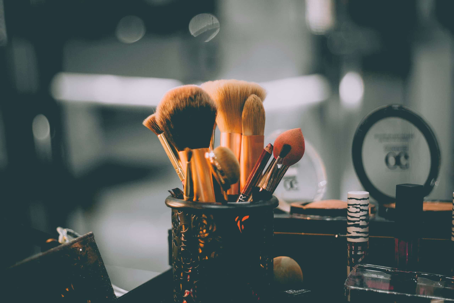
How broad is the lipstick tube at (407, 226) in m? Round it. Answer in a sentence.
I'd put it at 0.02 metres.
What's the range from the camera to the lipstick tube at (407, 226) in m? Round it. Tell me briefly.
0.29 metres, roughly.
Find the depth of the zebra striped tube at (357, 228). Answer in m. Round it. Answer in a sentence.
The depth is 0.30 metres.
